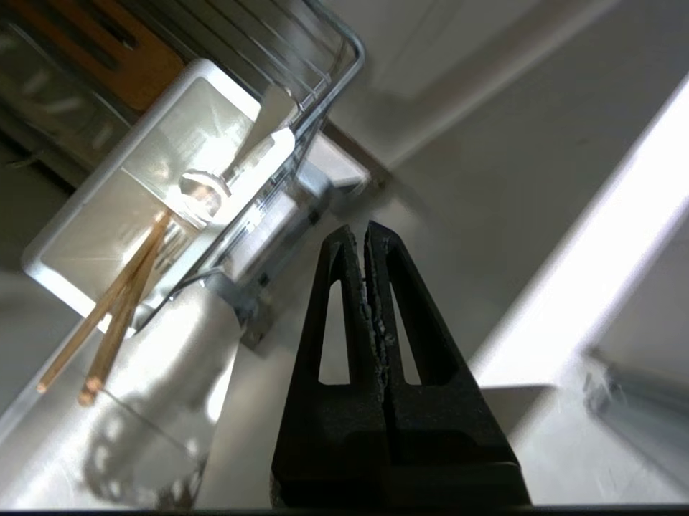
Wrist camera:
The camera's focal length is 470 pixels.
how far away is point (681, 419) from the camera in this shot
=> I'd estimate 319 mm.
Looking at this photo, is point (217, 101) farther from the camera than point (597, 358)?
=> no
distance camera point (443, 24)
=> Looks like 392 mm.
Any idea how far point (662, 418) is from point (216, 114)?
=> Straight line: 380 mm.
